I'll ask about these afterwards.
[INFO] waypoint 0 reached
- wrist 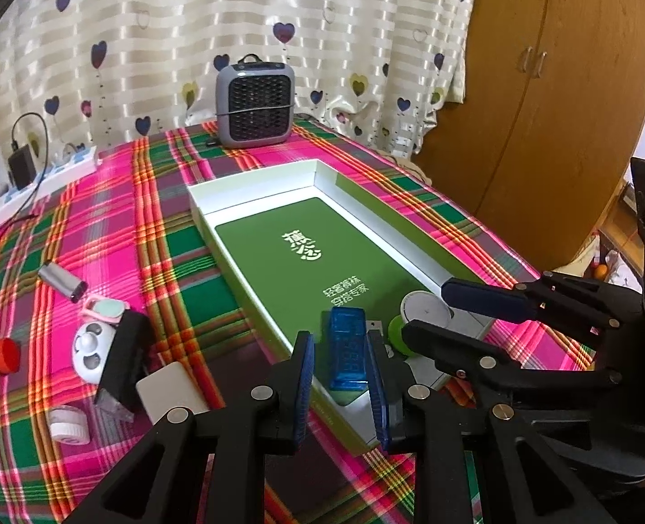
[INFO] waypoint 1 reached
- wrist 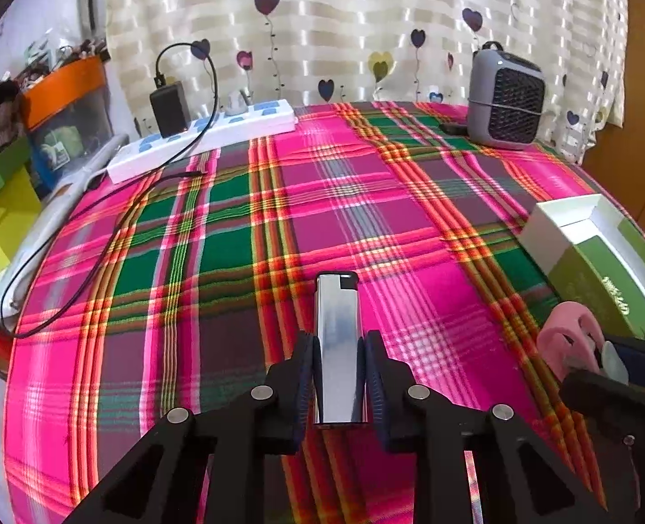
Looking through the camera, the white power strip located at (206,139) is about 292 millimeters away.
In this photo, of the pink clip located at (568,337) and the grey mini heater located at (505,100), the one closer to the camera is the pink clip.
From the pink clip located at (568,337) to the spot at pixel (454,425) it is 55 millimeters.
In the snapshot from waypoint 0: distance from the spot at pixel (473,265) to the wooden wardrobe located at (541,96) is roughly 781 millimeters
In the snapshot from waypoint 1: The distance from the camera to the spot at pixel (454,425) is 58 millimeters.
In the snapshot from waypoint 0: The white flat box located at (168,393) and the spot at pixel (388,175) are 363 millimeters apart.
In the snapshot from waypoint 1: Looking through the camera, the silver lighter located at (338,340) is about 115 millimeters away.
